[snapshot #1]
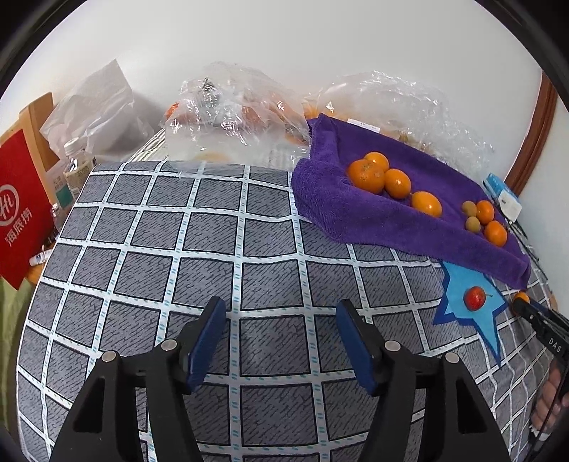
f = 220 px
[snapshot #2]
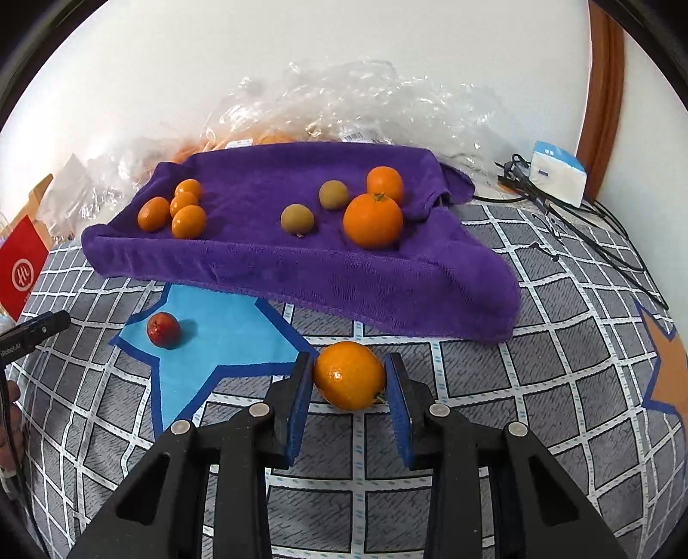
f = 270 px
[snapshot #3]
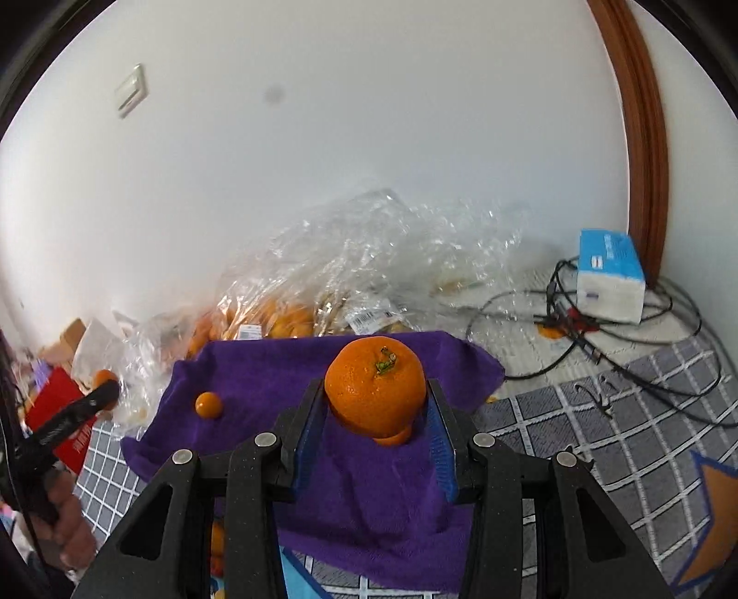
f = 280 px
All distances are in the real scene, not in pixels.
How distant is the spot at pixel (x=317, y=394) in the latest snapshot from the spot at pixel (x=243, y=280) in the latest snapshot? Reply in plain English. Estimated: 14 inches.
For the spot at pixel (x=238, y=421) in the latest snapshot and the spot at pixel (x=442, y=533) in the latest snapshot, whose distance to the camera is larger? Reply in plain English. Looks like the spot at pixel (x=238, y=421) in the latest snapshot.
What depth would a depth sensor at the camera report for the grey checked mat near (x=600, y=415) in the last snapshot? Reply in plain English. It's roughly 7 inches from the lens.
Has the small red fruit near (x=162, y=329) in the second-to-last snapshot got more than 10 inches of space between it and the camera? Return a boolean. False
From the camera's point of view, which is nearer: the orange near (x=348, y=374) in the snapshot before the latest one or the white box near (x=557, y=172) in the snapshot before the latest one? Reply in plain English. I'd say the orange.
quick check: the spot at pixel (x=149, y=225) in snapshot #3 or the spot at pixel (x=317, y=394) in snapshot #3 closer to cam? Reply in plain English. The spot at pixel (x=317, y=394) in snapshot #3, I think.
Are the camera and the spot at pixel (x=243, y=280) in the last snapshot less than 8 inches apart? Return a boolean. False
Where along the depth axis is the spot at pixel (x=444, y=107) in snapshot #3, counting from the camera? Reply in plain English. 11 inches or so.
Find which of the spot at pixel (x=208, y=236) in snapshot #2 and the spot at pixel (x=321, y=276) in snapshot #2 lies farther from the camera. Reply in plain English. It would be the spot at pixel (x=208, y=236) in snapshot #2.
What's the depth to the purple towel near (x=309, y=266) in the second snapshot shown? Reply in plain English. I'd say 6 inches.
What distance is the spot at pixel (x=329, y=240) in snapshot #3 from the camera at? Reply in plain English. Its depth is about 15 inches.
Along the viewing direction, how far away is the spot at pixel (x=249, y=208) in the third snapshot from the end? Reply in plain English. I'd estimate 7 inches.
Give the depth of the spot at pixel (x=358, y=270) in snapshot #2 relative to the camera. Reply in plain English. I'd estimate 5 inches.
